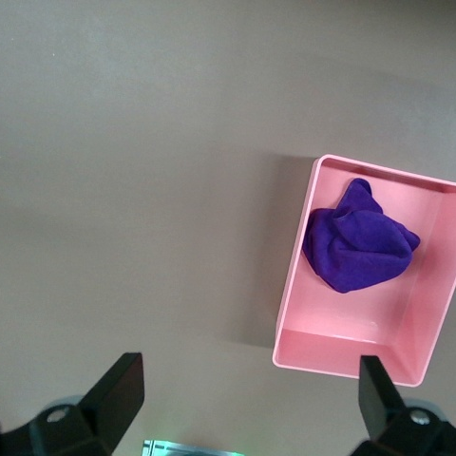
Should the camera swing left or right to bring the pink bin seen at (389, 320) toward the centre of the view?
right
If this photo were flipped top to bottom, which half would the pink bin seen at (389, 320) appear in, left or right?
right
